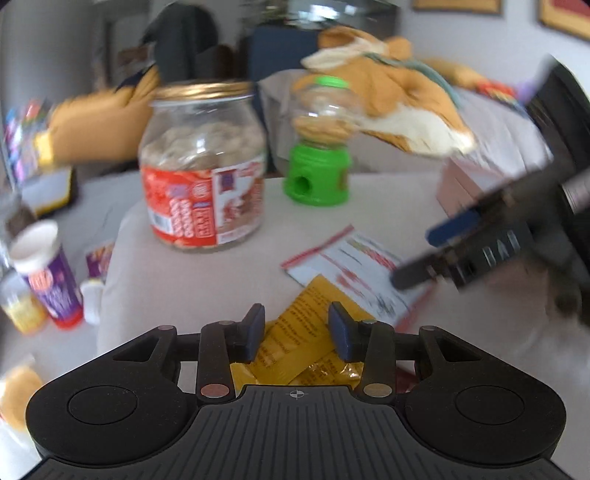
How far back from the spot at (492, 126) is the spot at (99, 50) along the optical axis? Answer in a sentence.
Behind the spot at (492, 126), at a greater camera distance, sits the spot at (99, 50), by 201.6 centimeters.
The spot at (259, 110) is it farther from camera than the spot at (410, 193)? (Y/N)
Y
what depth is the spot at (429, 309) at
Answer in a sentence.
The spot at (429, 309) lies at roughly 20.4 centimeters from the camera.
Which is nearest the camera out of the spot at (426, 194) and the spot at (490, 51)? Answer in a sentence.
Comparing how far the spot at (426, 194) and the spot at (490, 51) are from the camera, the nearer is the spot at (426, 194).
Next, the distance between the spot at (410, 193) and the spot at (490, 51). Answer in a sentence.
The spot at (490, 51) lies at a distance from the spot at (410, 193) of about 130.1 centimeters.
